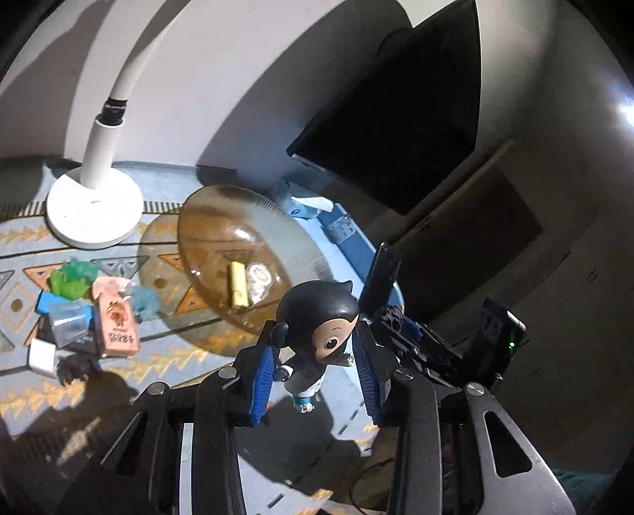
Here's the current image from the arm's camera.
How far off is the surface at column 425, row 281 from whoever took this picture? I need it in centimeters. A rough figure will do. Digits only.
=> 208
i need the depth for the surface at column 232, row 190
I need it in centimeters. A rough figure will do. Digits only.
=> 37
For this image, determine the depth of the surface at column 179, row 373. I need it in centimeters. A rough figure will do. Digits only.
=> 21
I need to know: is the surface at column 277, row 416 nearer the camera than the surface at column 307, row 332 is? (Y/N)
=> N.
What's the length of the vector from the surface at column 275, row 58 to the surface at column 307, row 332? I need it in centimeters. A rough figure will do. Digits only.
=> 42
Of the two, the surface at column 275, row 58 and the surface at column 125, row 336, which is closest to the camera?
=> surface at column 125, row 336
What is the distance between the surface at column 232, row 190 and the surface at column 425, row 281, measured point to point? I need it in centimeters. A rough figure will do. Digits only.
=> 208
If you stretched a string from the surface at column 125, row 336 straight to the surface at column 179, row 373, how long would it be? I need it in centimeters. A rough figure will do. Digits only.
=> 7
